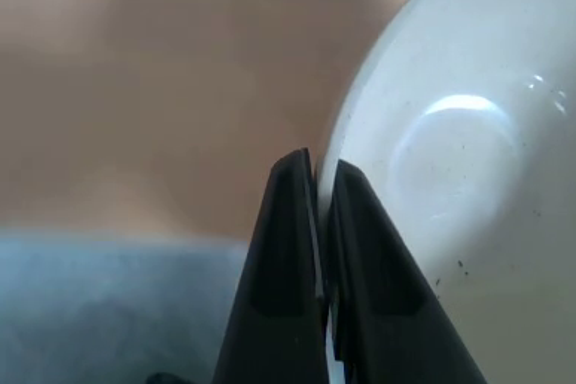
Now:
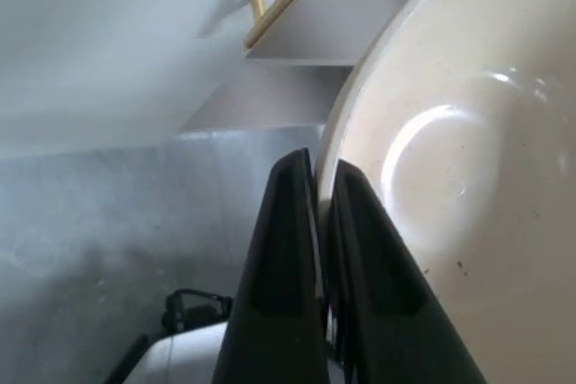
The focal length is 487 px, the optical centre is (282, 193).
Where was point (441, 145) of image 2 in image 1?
moved
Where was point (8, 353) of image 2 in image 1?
out of view
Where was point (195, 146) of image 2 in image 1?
[206, 252]
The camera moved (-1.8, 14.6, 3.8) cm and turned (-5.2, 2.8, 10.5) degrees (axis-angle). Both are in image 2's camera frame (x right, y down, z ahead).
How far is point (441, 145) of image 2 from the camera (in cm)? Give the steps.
In image 1: it moved, so can't triangulate
Estimated depth ≈ 16.0 cm
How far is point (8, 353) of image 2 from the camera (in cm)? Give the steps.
In image 1: out of view, so can't triangulate
Estimated depth ≈ 75.3 cm
